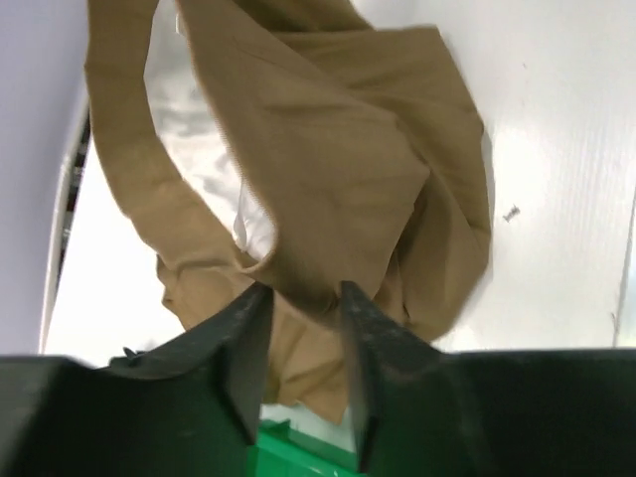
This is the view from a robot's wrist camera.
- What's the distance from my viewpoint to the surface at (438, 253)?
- 27.2 centimetres.
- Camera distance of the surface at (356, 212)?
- 20.3 centimetres.
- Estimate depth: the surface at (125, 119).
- 23.6 centimetres.
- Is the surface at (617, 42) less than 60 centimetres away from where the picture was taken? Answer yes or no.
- Yes.
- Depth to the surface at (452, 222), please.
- 26.8 centimetres.
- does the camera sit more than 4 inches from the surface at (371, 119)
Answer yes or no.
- Yes.
